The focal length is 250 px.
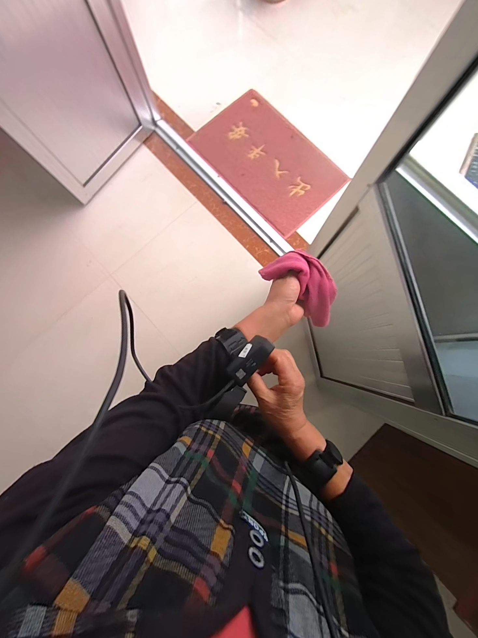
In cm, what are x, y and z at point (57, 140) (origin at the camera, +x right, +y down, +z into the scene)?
(-84.0, -82.6, 118.1)

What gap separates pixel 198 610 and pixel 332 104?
2.339 metres

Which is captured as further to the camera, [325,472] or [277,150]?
[277,150]

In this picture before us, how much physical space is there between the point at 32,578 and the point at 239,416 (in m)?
0.310

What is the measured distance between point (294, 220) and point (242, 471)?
1399 mm

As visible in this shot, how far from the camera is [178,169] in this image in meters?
1.500

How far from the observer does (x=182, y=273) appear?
4.518 ft

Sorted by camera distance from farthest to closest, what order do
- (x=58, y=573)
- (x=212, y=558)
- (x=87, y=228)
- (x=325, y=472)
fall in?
(x=87, y=228)
(x=325, y=472)
(x=212, y=558)
(x=58, y=573)

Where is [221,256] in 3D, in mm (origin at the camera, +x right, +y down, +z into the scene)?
(-94, -328, 1349)

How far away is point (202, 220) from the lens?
4.609 ft

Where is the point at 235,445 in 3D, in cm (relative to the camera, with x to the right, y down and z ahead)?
(-0.4, 15.8, 31.8)

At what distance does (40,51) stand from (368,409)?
185.7 centimetres

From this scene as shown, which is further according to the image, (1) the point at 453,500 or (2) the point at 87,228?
(2) the point at 87,228

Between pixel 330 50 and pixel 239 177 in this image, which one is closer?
pixel 239 177

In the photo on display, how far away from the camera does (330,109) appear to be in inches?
67.53

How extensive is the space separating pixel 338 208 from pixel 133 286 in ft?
3.518

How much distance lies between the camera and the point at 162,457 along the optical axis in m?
0.242

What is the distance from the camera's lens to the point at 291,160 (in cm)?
149.3

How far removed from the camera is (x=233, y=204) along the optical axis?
1.456 metres

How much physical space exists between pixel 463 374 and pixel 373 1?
8.344 ft

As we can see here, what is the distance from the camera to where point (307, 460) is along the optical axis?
1.127 feet

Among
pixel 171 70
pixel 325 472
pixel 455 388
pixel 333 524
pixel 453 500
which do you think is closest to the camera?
pixel 333 524

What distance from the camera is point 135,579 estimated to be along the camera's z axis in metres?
0.161
